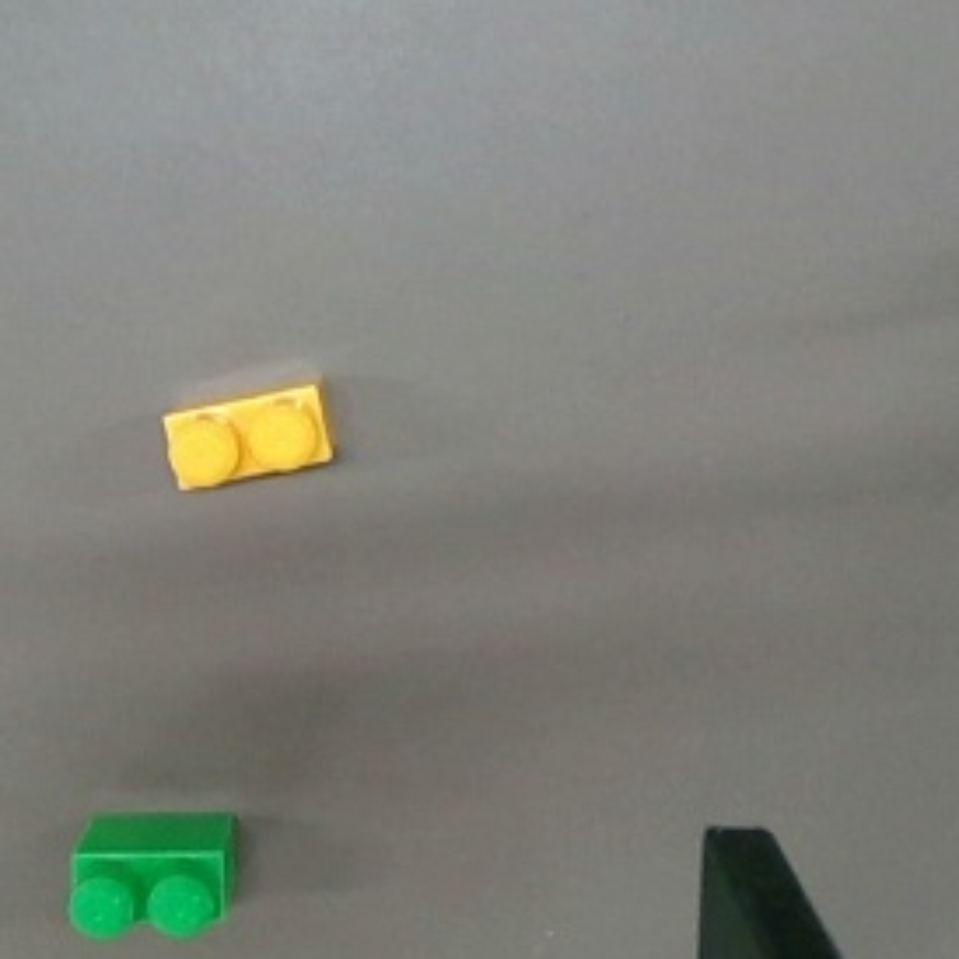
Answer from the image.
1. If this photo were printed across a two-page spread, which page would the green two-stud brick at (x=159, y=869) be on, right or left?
left
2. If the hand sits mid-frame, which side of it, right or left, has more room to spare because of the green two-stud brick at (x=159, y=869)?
right
